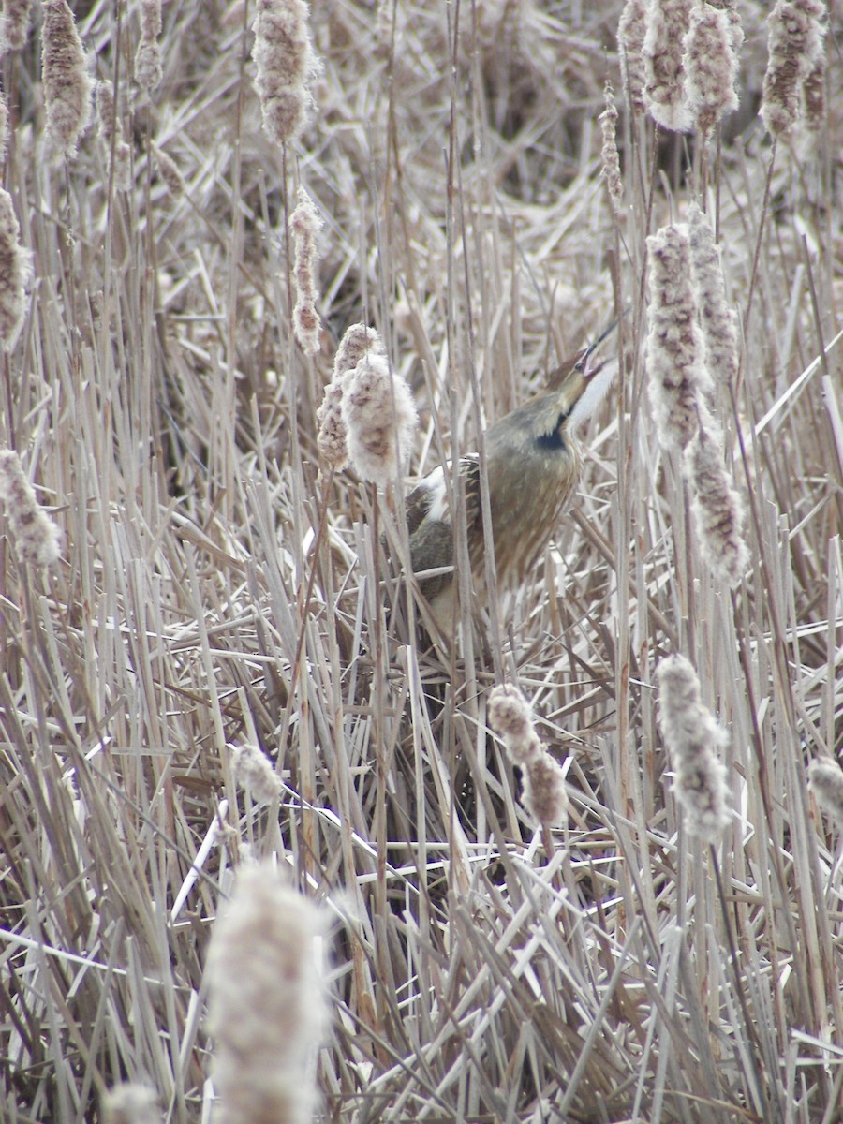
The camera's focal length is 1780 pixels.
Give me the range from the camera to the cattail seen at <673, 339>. 1.48 metres
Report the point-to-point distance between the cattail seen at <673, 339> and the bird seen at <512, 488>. 0.91 metres
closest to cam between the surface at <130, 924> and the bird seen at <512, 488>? the surface at <130, 924>
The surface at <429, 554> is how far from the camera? 2.41 metres
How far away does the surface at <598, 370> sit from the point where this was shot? 2.44 metres
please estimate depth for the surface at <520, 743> 1.50 metres
